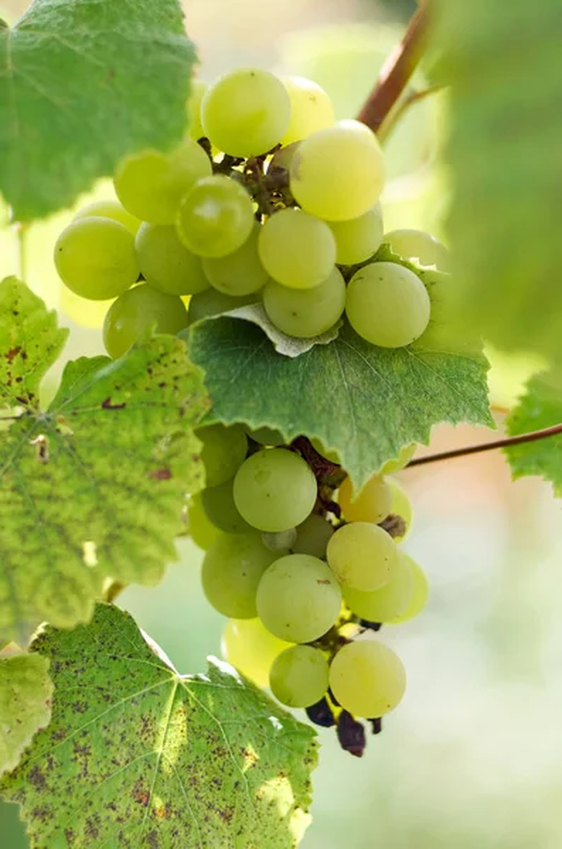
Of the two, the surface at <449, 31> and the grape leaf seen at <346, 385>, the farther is the grape leaf seen at <346, 385>.
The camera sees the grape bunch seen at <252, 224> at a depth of 23.3 centimetres.
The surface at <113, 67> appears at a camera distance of 21.7 centimetres.
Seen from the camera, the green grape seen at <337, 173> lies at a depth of 22.8 centimetres.
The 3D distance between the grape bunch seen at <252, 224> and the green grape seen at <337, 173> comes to 1.7 centimetres.
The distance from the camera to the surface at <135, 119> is 21.1 centimetres.
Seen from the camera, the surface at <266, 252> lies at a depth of 23.1 centimetres.
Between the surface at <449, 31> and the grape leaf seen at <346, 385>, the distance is 7.3 centimetres.
